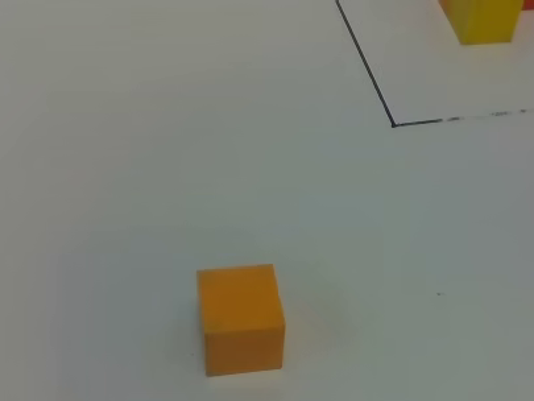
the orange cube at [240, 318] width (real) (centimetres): 4
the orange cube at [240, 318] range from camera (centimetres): 38
